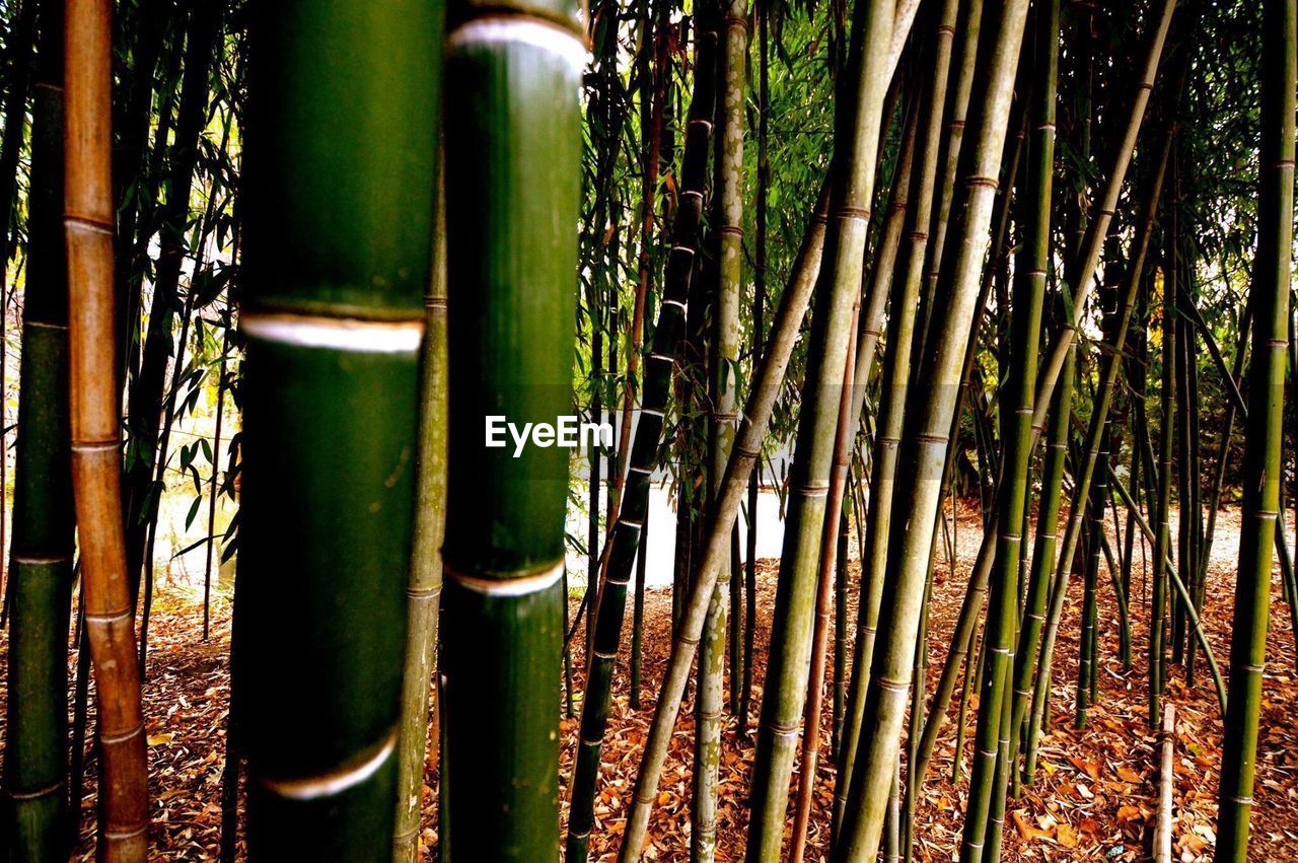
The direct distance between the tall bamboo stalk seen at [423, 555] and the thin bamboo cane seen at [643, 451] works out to 44 cm.
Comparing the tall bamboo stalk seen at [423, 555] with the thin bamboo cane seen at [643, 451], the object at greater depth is the thin bamboo cane.
